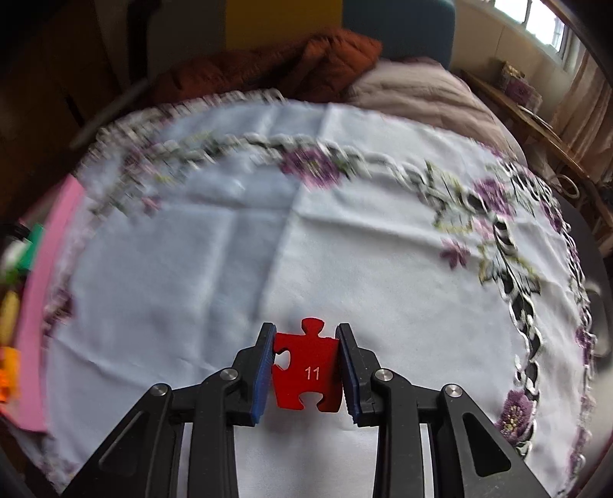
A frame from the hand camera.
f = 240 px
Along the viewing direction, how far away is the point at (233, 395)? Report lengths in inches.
2.7in

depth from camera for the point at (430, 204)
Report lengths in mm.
178mm

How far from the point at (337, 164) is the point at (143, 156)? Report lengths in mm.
226mm

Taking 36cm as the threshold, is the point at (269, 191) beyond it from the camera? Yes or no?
No

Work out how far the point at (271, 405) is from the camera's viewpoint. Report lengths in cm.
11.0cm

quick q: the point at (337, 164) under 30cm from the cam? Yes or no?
Yes

